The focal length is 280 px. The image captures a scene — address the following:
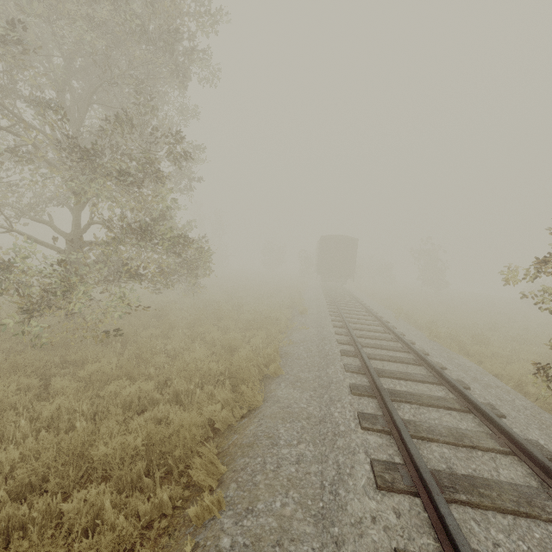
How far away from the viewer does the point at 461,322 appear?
48.3ft

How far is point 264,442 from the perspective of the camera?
372 centimetres

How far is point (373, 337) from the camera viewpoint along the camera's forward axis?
8883mm

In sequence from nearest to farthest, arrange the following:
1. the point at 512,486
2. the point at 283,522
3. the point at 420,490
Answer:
the point at 283,522, the point at 420,490, the point at 512,486

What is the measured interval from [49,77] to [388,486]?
12.7 meters

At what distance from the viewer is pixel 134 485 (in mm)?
3428

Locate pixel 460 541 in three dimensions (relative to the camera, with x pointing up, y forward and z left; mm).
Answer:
(-2074, 2158, -1440)

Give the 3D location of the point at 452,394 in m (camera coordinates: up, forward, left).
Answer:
(-2.29, 5.33, -3.41)

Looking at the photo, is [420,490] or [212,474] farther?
[212,474]

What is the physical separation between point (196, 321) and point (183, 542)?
25.9 feet

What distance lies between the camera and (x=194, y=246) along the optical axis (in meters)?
9.72

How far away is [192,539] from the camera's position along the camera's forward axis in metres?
2.43

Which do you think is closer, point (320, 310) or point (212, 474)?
point (212, 474)

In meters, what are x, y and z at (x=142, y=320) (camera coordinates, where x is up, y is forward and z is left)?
(-1.50, 9.30, 4.49)

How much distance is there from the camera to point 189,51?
28.7 feet

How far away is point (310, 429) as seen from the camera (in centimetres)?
407

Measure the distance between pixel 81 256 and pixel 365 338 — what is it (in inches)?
341

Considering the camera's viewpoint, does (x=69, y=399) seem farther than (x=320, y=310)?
No

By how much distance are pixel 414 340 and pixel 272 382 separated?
5.92 metres

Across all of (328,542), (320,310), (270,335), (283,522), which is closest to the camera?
(328,542)

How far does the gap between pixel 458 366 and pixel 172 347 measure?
25.5 ft

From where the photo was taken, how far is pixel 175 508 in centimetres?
315
